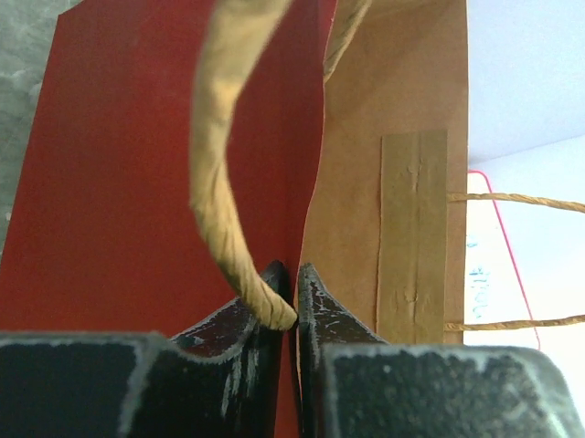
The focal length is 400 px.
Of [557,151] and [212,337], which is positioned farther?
[557,151]

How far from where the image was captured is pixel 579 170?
2.566 ft

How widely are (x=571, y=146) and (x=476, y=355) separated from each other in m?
0.970

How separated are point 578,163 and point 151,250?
0.892 meters

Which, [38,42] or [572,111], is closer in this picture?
[38,42]

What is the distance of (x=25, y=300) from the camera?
252 mm

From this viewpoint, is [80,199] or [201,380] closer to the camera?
[201,380]

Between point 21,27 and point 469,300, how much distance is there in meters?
0.834

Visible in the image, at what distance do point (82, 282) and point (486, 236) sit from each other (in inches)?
32.03

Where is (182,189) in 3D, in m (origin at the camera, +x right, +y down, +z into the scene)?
(-0.055, -0.015, 0.199)

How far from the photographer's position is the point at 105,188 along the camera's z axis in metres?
0.227

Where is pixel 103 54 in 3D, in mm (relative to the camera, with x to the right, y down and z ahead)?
(-117, -102, 248)

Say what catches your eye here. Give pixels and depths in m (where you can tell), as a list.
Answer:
- cord handle [217,182]
- bag wall [122,182]: 0.221 m

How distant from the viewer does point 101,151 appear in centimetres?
23.4

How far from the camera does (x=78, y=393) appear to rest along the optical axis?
0.032 metres

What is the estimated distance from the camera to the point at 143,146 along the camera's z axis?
0.216 meters

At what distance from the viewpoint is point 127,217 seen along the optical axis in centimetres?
21.5

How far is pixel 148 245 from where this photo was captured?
0.204 metres
